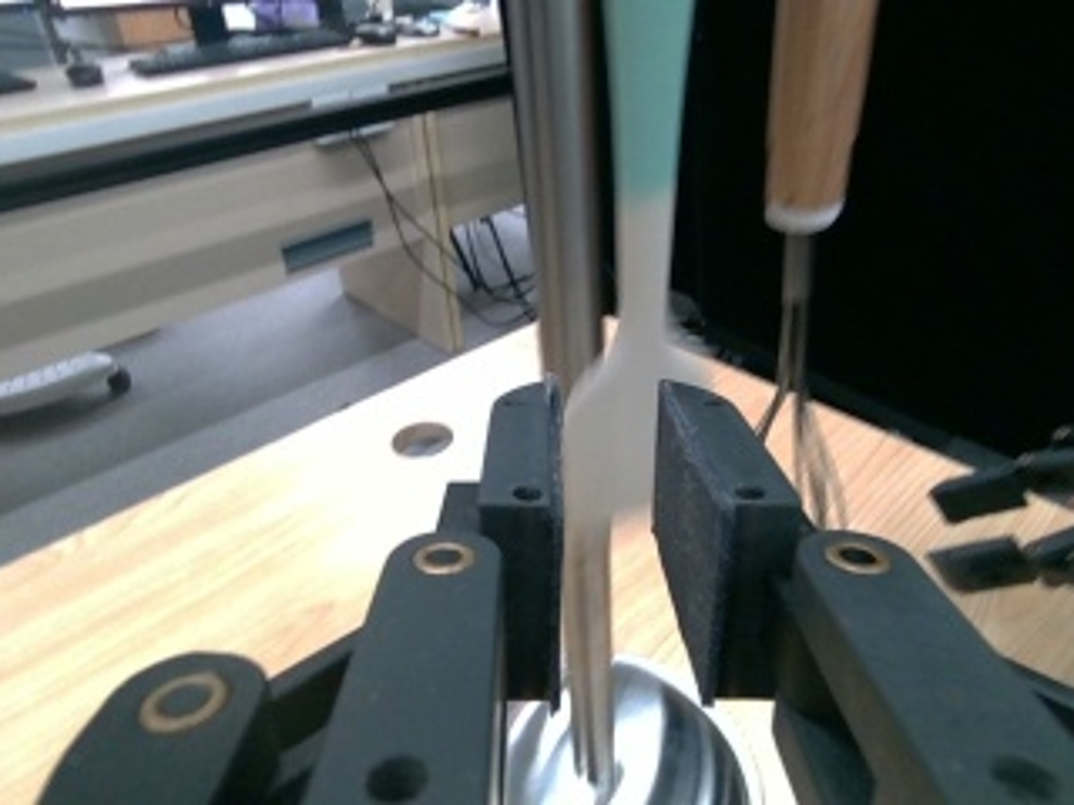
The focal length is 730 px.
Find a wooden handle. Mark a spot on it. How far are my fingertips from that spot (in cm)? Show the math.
Where the fingertips would meet: pixel (597, 444), depth ≈ 11.2 cm
Wooden handle: pixel (803, 112), depth ≈ 14.0 cm
Forward = object depth − fingertip depth = 14.0 − 11.2 = 2.8 cm
Right of the fingertips ≈ 4.3 cm
Down from the fingertips ≈ -6.3 cm
Straight-line distance = √(forward² + right² + down²) = √(2.8² + 4.3² + (-6.3)²) = 8.1 cm
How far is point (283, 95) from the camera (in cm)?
130.7
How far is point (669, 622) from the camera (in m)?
0.40
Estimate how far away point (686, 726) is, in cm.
34.4
